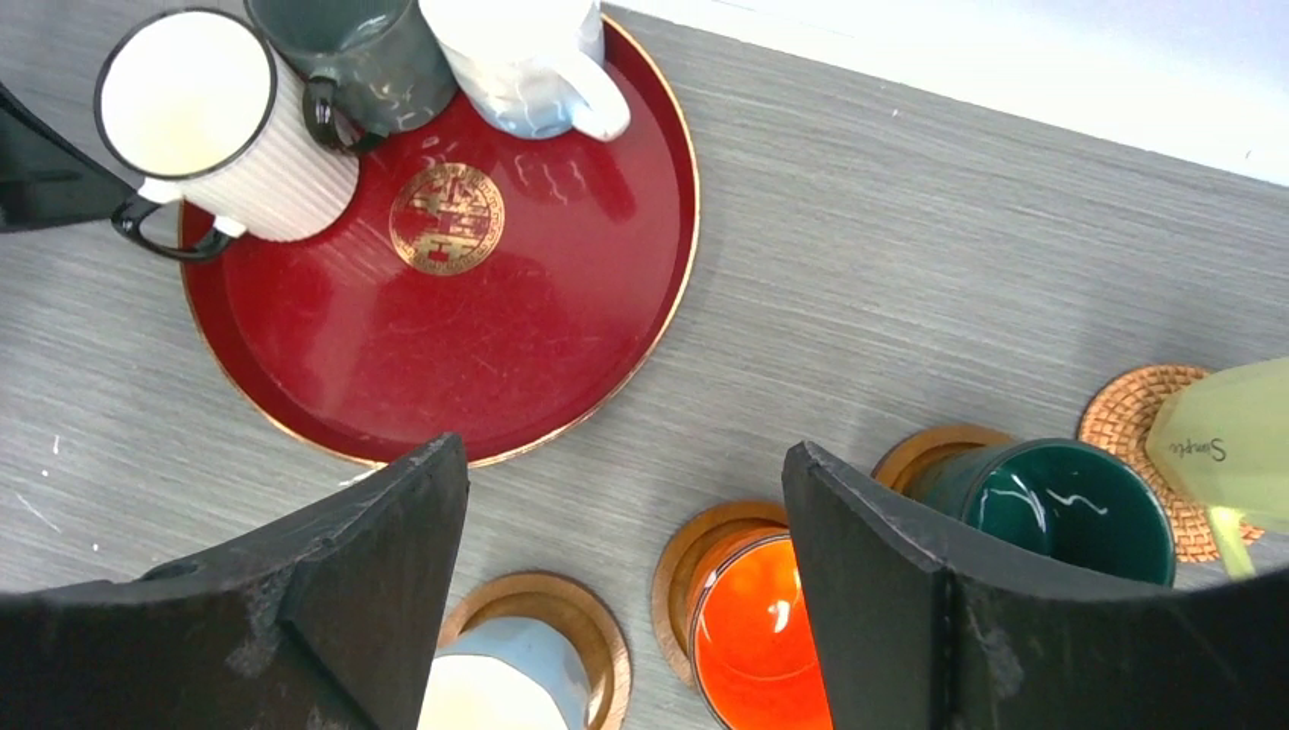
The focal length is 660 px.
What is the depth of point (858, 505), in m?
0.101
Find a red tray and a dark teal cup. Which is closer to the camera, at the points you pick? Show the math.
Red tray: at (462, 315), depth ≈ 38.9 cm
Dark teal cup: at (1045, 493), depth ≈ 33.4 cm
Comparison: 33.4 < 38.9
Closer to the camera: dark teal cup
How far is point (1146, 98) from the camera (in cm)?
38.7
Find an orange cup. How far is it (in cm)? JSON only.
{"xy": [754, 660], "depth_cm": 34.0}
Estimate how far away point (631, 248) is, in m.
0.392
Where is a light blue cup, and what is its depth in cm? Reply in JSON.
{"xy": [522, 642], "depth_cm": 28.2}
